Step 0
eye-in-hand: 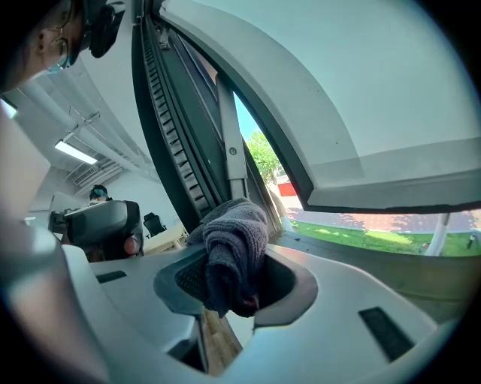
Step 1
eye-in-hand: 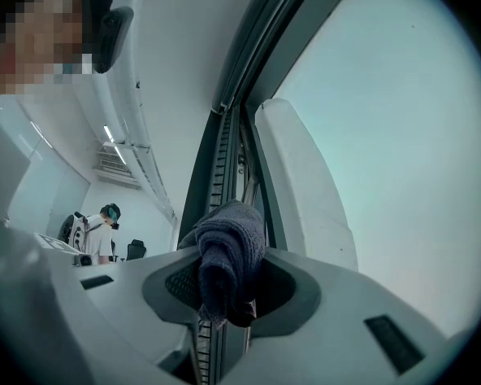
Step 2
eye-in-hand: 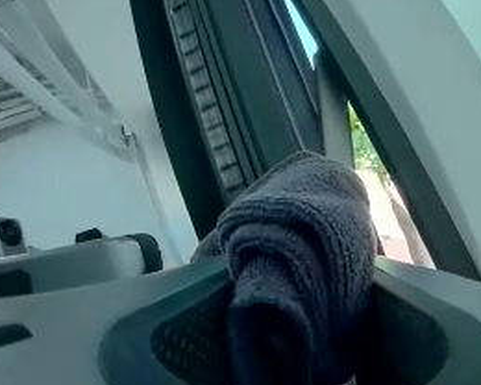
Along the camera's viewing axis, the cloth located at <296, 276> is 86 millimeters out.
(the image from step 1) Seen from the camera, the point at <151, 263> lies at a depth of 59 millimeters.
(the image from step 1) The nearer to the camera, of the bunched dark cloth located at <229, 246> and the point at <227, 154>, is the bunched dark cloth located at <229, 246>.
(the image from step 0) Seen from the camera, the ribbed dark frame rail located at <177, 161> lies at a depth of 136 millimeters.
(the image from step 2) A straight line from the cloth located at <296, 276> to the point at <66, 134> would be 4051 millimeters long.
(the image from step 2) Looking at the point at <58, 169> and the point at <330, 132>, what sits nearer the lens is the point at <330, 132>.
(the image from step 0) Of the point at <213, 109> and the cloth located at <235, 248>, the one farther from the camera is the point at <213, 109>.
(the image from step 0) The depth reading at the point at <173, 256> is 69 millimeters.
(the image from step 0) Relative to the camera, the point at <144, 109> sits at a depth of 125 millimeters.
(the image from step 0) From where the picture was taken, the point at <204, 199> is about 148 millimeters away.
